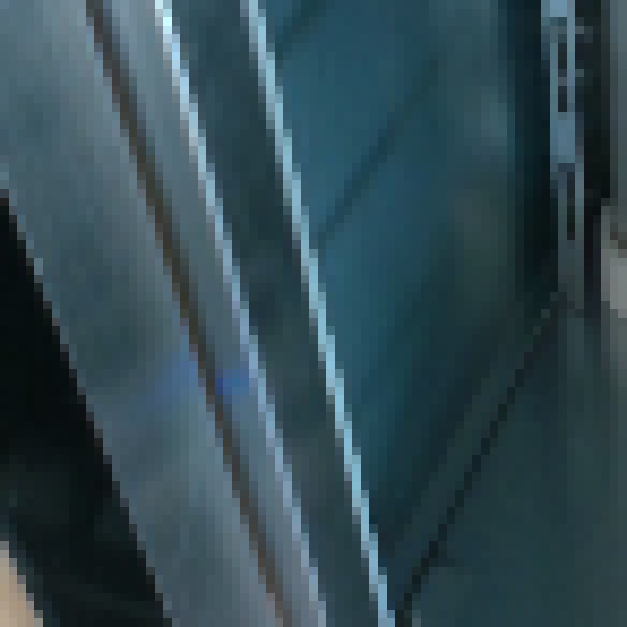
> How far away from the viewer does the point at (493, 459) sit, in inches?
Looking through the camera, the point at (493, 459) is about 7.6in away.
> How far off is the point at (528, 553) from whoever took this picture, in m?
The distance between the lens and the point at (528, 553) is 0.182m.
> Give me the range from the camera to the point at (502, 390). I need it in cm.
The point at (502, 390) sits 19.9cm from the camera.
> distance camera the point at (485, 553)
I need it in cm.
The camera sees the point at (485, 553) at a depth of 18.4cm.
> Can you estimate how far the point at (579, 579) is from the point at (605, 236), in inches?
The Euclidean distance from the point at (605, 236) to the point at (579, 579) measures 2.0in.
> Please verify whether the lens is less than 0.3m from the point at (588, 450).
yes
